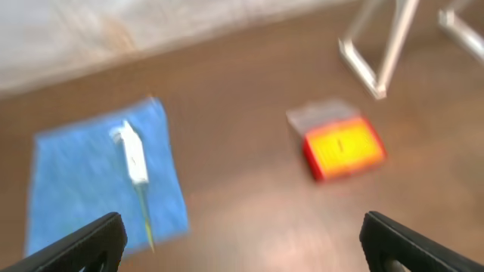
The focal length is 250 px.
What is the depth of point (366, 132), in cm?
44.4
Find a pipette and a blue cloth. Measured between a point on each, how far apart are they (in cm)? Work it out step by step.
Pipette: pixel (135, 154), depth ≈ 48.3 cm
Blue cloth: pixel (68, 174), depth ≈ 50.3 cm
Offset in the image plane ≈ 15.5 cm
Depth offset = 50.3 - 48.3 = 2.0 cm
Total distance = √(offset in the image plane² + depth offset²) = √(15.5² + 2.0²) = 15.6 cm
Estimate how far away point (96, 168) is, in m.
0.506
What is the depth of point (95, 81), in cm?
62.5
